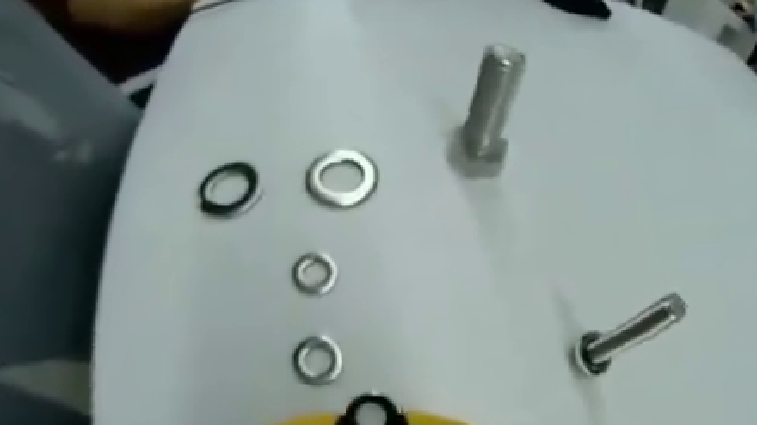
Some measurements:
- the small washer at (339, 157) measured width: 4 cm
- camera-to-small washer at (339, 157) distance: 19 cm
